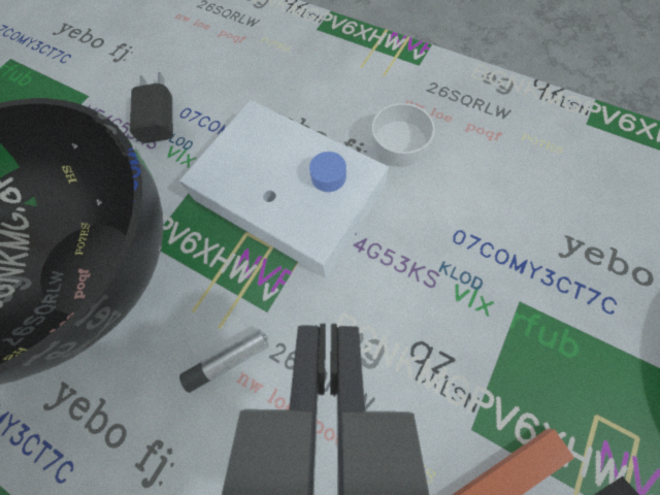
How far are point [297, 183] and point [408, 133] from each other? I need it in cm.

8.3 centimetres

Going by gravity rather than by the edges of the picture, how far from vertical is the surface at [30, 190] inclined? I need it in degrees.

37°

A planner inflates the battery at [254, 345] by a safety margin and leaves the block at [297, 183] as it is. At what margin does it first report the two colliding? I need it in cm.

4.2 centimetres

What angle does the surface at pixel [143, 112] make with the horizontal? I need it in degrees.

0°

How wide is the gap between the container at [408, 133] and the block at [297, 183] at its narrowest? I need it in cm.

1.3 centimetres

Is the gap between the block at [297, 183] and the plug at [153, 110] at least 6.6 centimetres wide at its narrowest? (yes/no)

no

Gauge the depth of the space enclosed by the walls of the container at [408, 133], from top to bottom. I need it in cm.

1.3 centimetres

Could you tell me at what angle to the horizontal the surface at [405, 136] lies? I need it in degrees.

0°

